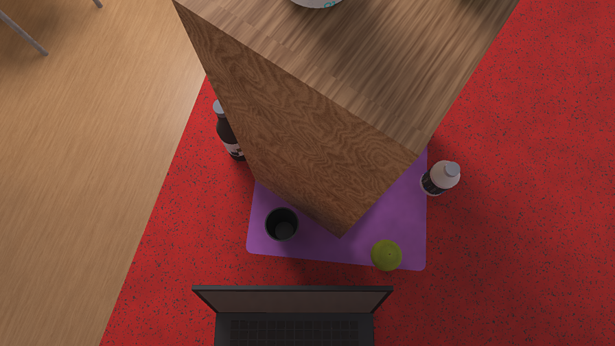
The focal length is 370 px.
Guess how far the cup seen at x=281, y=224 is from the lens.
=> It's about 32.8 inches away.
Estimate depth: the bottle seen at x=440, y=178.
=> Looks like 30.3 inches.
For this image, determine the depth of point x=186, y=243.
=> Looks like 32.3 inches.
